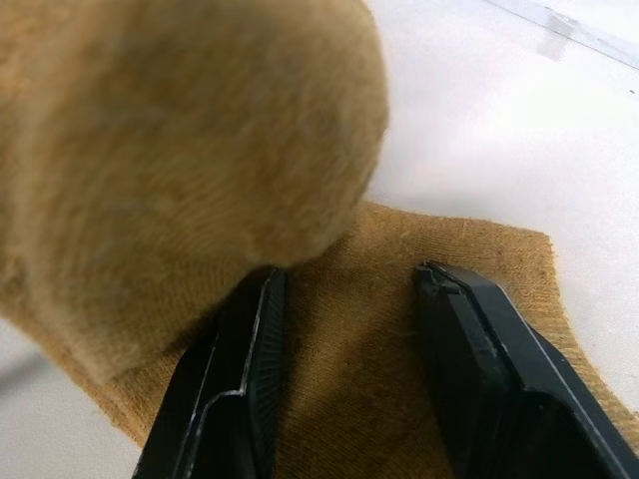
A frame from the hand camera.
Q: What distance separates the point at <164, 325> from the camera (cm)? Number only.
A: 6.6
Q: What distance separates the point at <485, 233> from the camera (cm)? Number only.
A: 9.9
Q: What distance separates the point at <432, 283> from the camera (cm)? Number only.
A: 8.1
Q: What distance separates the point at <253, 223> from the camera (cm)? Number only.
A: 6.9
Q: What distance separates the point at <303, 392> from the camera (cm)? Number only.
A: 8.3
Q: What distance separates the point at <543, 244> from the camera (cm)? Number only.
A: 9.8
